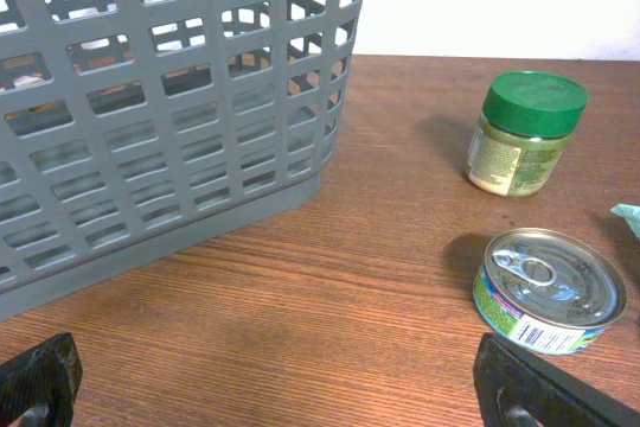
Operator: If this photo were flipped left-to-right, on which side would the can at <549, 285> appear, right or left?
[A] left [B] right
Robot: A
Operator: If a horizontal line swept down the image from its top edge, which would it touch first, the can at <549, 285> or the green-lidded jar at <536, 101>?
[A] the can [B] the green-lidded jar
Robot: B
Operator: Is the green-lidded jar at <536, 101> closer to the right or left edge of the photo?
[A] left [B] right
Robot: B
